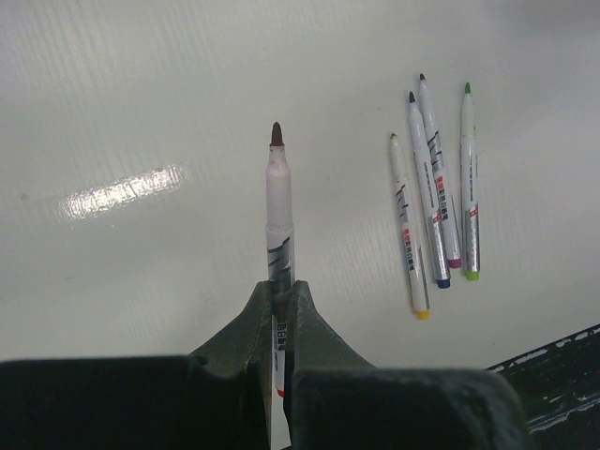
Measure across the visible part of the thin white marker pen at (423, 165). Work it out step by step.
Actual size ≈ 13.5 cm
Endpoints: (411, 92), (444, 288)
Size in pixels = sqrt((444 - 411)^2 + (288 - 92)^2) = 199 px
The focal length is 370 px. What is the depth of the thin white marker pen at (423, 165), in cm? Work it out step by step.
Depth = focal length * actual size / size in pixels = 370 * 13.5 / 199 = 25.1 cm
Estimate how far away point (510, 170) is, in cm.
25.7
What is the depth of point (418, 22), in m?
0.227
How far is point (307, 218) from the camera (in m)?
0.236
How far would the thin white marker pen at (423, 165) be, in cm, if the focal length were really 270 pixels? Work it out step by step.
Depth = focal length * actual size / size in pixels = 270 * 13.5 / 199 = 18.3 cm
